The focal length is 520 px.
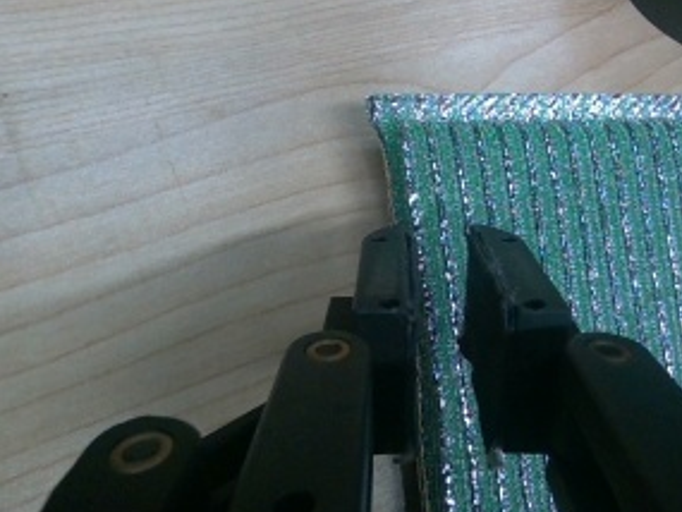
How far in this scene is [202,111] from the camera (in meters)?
0.131

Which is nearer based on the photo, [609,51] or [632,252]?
[632,252]

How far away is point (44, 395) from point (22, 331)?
0.015 meters

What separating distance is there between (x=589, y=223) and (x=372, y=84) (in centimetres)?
6.7

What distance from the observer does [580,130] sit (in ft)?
0.435

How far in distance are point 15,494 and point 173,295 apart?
5.2 cm

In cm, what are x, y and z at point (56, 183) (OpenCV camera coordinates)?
(-6.5, -1.7, 12.5)

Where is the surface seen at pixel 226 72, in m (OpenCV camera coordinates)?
(-0.028, -0.046, 0.133)

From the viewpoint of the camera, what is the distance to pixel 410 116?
0.124m

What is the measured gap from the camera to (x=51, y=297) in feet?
0.399

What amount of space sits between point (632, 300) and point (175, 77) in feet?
0.408

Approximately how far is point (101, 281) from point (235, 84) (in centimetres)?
5.7

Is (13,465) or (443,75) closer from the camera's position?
(13,465)

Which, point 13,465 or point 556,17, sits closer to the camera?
point 13,465

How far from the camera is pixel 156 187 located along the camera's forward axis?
12.7 cm

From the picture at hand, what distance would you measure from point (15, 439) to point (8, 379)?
13mm

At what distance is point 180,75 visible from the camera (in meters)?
0.131

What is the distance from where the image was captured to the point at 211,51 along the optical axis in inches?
5.24

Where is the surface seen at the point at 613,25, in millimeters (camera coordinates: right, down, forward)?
(83, -71, 150)

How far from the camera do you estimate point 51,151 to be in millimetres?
125

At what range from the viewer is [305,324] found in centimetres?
12.8
